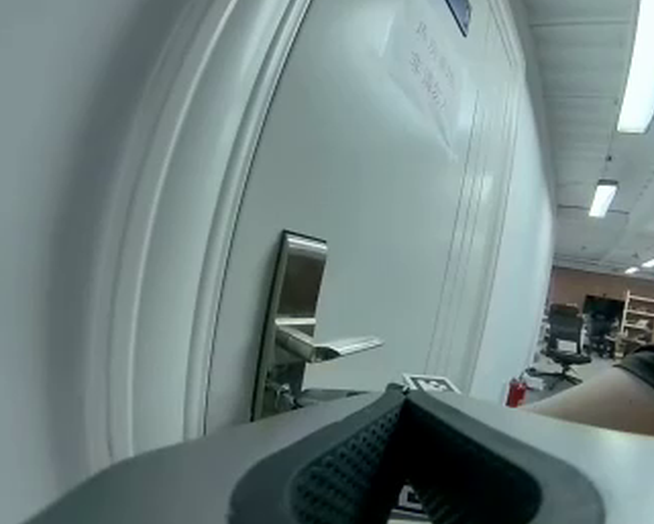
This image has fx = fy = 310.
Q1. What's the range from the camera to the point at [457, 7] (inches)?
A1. 21.4 inches

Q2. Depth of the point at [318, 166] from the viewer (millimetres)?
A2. 381 millimetres

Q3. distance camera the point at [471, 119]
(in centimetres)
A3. 71.2 centimetres

